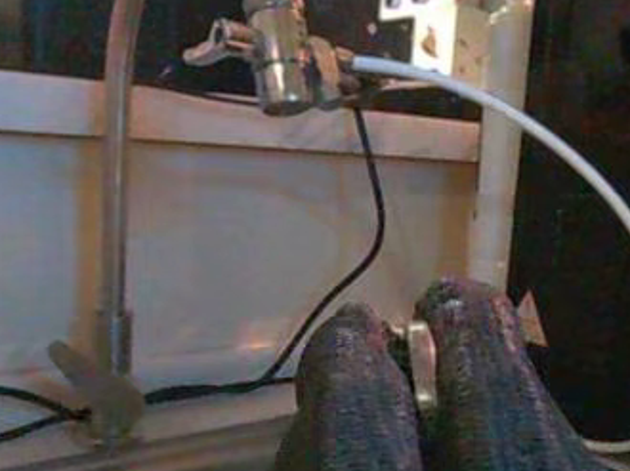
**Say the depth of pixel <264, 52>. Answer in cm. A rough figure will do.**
34

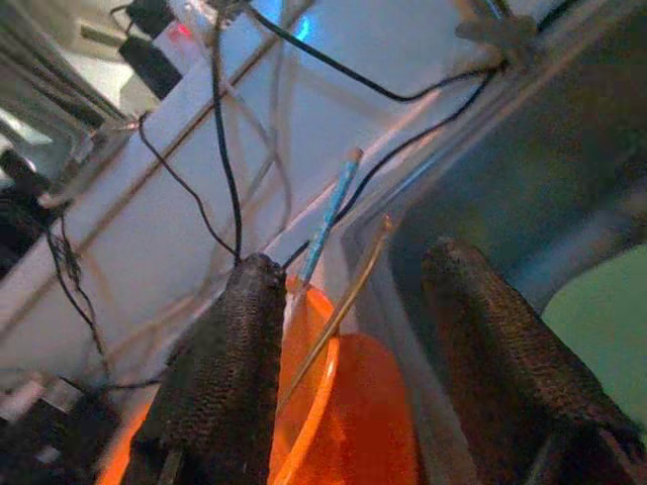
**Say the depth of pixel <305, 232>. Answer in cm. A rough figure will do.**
51

